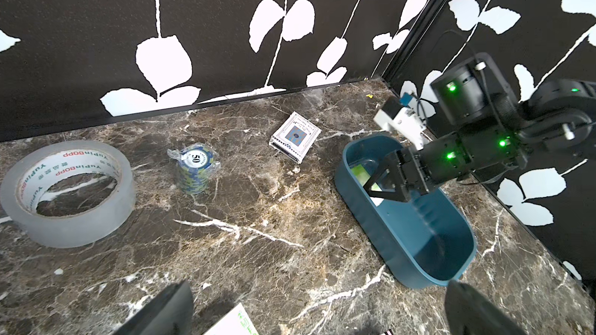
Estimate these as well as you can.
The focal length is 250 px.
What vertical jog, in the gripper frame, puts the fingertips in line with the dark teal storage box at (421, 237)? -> 0.25 meters down
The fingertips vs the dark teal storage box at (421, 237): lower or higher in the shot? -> lower
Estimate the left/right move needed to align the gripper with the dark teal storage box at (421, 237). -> 0.18 meters to the right
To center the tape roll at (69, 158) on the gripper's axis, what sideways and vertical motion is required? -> 0.28 meters to the left / 0.05 meters down
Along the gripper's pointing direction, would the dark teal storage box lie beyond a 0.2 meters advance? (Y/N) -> Y
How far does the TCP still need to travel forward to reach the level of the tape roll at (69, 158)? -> 0.19 meters
